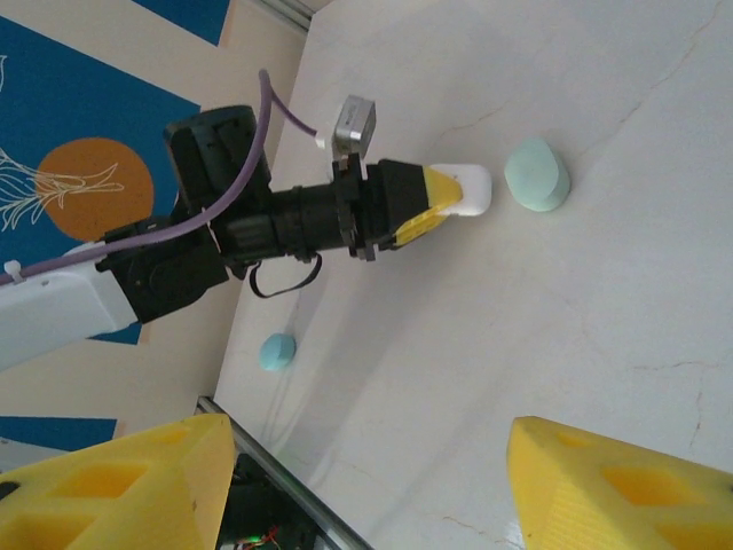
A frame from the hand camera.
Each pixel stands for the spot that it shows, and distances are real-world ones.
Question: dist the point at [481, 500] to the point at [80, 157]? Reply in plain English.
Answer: It's about 69.8 centimeters.

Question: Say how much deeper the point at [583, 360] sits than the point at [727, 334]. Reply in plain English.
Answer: About 5.7 centimeters further away.

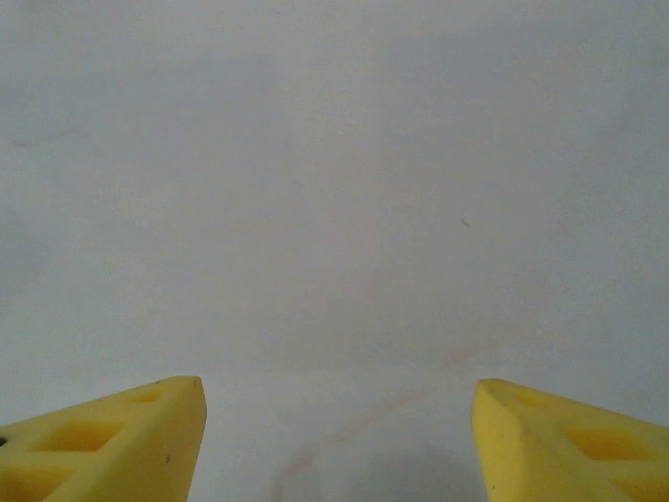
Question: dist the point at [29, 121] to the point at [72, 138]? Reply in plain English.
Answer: It's about 4.1 centimeters.

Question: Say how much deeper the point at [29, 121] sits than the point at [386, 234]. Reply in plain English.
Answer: About 7.0 centimeters further away.

